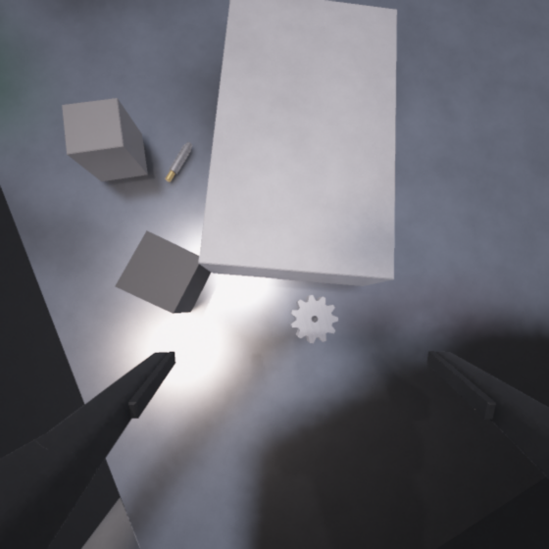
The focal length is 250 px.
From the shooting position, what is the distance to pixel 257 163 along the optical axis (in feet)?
0.663

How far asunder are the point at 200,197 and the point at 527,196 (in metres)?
0.364

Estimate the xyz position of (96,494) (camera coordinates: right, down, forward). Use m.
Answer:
(-0.590, 0.730, 0.824)

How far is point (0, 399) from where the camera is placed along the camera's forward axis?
0.847 meters

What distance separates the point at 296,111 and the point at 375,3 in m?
0.241

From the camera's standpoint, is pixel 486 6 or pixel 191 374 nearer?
pixel 191 374

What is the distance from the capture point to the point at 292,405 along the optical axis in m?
0.238

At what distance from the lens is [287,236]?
19.5 centimetres

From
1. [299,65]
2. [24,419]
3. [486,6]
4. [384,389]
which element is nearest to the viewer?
[299,65]

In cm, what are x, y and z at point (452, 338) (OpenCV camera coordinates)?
(18.2, 6.6, 25.4)

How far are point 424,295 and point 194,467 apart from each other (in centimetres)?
27.8

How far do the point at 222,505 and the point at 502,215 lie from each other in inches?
16.09

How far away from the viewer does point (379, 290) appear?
257mm

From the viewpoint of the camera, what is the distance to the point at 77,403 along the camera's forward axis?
85.8 cm

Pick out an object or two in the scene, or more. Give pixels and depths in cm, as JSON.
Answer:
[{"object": "box", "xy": [304, 144], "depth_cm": 20.6}, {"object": "plug", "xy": [178, 161], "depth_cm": 25.6}, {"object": "cube", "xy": [164, 274], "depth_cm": 19.8}, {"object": "gear", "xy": [320, 319], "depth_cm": 23.6}]

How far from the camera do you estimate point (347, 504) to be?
8.99 inches

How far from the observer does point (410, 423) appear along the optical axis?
24.1cm

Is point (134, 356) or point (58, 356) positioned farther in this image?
point (58, 356)
